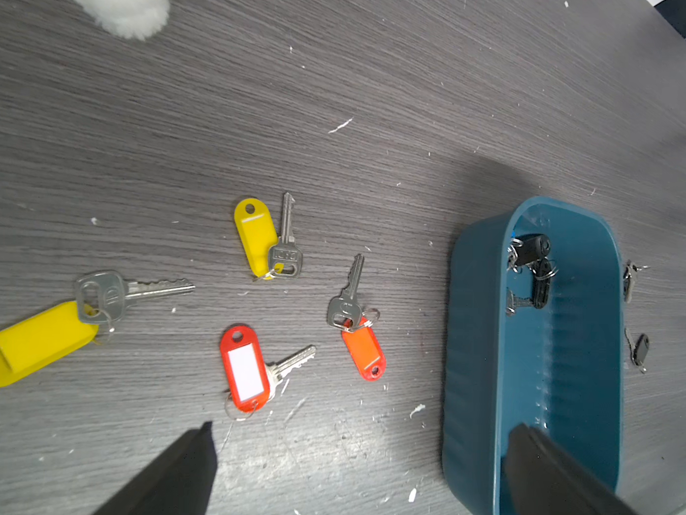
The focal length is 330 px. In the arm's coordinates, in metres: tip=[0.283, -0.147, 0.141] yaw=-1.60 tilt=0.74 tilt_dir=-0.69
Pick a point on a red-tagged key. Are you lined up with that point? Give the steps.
Red-tagged key: at (243, 360)
Spot straight below the gripper: (255, 368)
Gap right in the picture: about -0.007 m
Gap up in the picture: about 0.006 m
Picture right, in the arm's axes = (cos(yaw), sin(yaw)) = (cos(-1.60), sin(-1.60)) = (-0.029, -1.000)
Picture up, in the arm's axes = (-sin(yaw), cos(yaw)) = (1.000, -0.029)
Move = gap right * picture right + gap up * picture up = -0.007 * (-0.029, -1.000) + 0.006 * (1.000, -0.029) = (0.006, 0.007) m
Target = tip + move = (0.283, -0.147) + (0.006, 0.007) = (0.289, -0.140) m
Length of the move = sqrt(0.006^2 + 0.007^2) = 0.009 m
Lined up (within 0.02 m)? 0.009 < 0.02, so yes
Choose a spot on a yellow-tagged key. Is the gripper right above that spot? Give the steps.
Yellow-tagged key: at (33, 343)
Spot straight below the gripper: (255, 368)
Gap right in the picture: about -0.103 m
Gap up in the picture: about 0.021 m
Picture right, in the arm's axes = (cos(yaw), sin(yaw)) = (cos(-1.60), sin(-1.60)) = (-0.029, -1.000)
Picture up, in the arm's axes = (-sin(yaw), cos(yaw)) = (1.000, -0.029)
Move = gap right * picture right + gap up * picture up = -0.103 * (-0.029, -1.000) + 0.021 * (1.000, -0.029) = (0.024, 0.102) m
Target = tip + move = (0.283, -0.147) + (0.024, 0.102) = (0.307, -0.045) m
Length of the move = sqrt(0.024^2 + 0.102^2) = 0.105 m
Lined up (within 0.02 m)? 0.105 >= 0.02, so no
